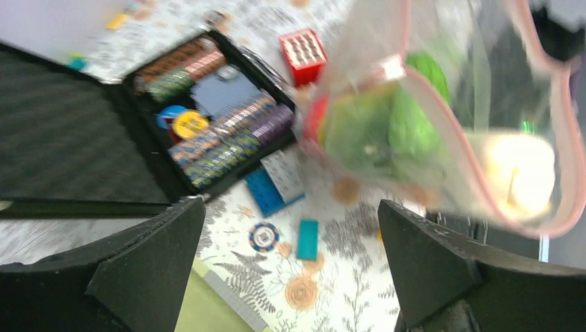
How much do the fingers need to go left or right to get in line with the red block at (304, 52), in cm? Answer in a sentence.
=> Measured sideways from the fingers, the position of the red block at (304, 52) is 1.9cm right.
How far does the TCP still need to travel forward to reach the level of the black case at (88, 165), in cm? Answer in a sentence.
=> Depth-wise, along the approach, the black case at (88, 165) lies in front of the fingers by 14.0cm.
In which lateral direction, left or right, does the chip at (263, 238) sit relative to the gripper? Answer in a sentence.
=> In the photo, the chip at (263, 238) is found to the left of the gripper.
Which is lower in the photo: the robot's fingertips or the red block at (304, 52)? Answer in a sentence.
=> In the photo, the robot's fingertips appear lower than the red block at (304, 52).
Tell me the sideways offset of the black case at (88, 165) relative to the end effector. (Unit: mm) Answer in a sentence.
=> The lateral offset of the black case at (88, 165) from the gripper fingertips is 236mm left.
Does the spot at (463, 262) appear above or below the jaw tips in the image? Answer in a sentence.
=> In the image, the spot at (463, 262) is below the jaw tips.
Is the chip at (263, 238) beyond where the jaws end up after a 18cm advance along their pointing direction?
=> no
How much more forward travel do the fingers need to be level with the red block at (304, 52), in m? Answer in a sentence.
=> The axial distance from the jaws to the red block at (304, 52) is 0.403m.
